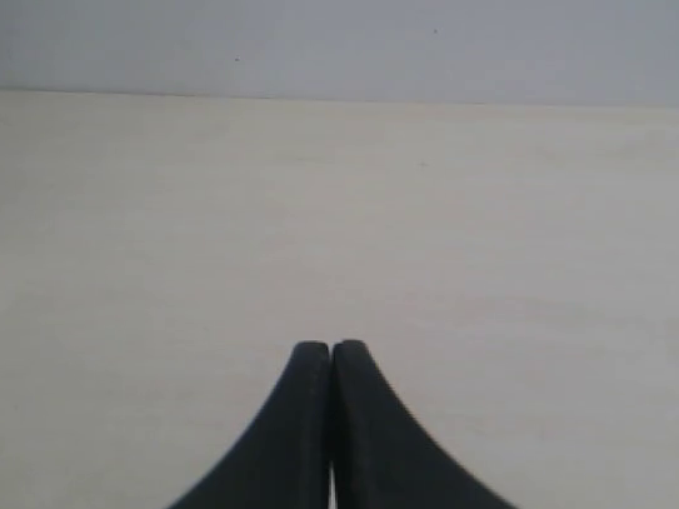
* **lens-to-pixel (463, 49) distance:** 25.5 inches
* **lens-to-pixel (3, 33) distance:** 25.6 inches
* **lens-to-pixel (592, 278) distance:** 17.5 inches
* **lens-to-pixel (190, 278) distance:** 16.8 inches
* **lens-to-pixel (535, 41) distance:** 25.3 inches
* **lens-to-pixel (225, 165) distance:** 21.9 inches
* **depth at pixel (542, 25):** 24.9 inches
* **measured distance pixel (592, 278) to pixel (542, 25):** 12.4 inches
